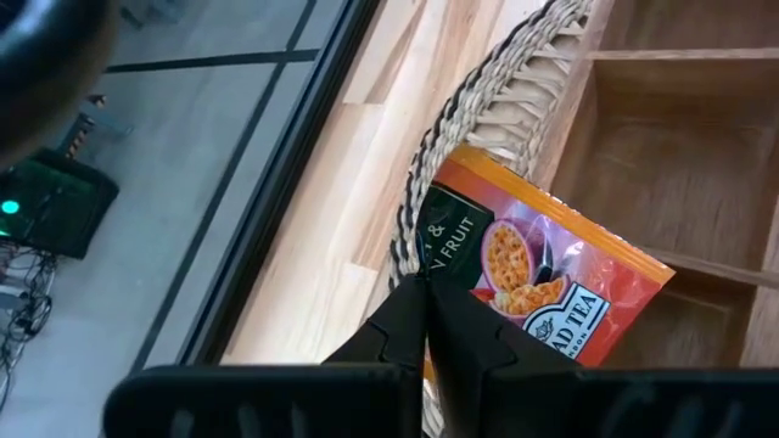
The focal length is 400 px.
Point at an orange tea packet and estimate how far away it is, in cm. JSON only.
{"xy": [553, 271], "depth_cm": 10.7}
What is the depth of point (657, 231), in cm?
16.3
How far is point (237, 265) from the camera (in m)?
0.270
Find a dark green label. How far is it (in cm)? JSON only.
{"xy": [455, 219], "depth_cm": 10.7}
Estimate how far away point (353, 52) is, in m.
0.320
